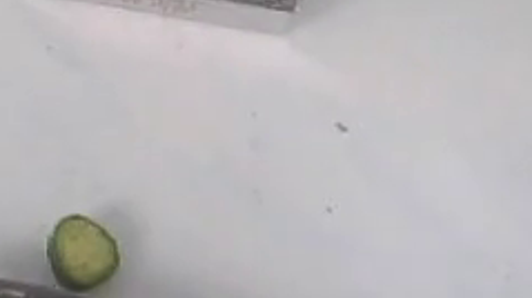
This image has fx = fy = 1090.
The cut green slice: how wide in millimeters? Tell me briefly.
About 21 mm across.
